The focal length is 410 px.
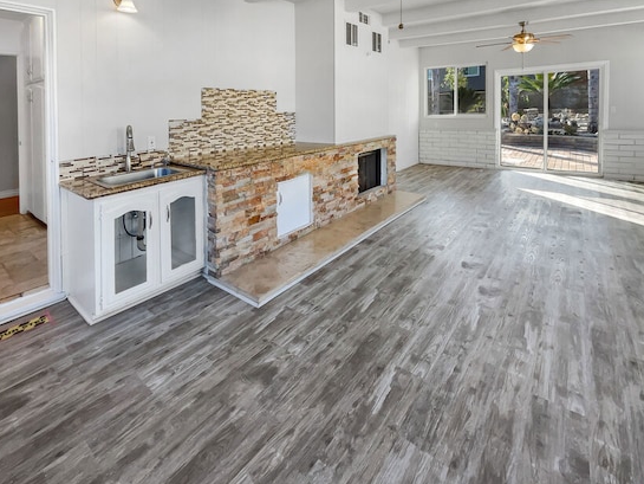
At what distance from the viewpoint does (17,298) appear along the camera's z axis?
3147 mm

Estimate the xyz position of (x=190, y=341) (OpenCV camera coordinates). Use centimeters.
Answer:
(-86, 65, 276)

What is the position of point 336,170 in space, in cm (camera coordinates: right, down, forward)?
(18, -89, 518)

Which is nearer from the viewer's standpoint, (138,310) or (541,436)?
(541,436)

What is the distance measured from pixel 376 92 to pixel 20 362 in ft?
18.5

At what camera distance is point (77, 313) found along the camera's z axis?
3.12m

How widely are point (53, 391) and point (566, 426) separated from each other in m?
2.60

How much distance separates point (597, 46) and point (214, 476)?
960 centimetres

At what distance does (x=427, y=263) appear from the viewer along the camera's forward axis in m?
4.01

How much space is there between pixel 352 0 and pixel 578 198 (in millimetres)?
4629

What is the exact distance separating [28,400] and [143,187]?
151 centimetres

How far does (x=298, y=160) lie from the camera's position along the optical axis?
4.47 metres

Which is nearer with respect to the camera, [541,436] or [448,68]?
[541,436]

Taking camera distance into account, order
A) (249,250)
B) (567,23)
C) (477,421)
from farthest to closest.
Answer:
(567,23) → (249,250) → (477,421)

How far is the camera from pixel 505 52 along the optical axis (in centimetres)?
869

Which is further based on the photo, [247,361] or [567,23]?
[567,23]

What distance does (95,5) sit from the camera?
10.7 feet

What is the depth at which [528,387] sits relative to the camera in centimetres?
221

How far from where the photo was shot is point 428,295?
3.34 meters

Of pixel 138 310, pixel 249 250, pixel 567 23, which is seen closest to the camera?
pixel 138 310

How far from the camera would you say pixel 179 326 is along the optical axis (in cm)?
295

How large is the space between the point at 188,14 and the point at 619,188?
7.48 metres

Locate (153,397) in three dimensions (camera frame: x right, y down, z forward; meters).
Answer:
(-0.89, 0.81, 2.22)
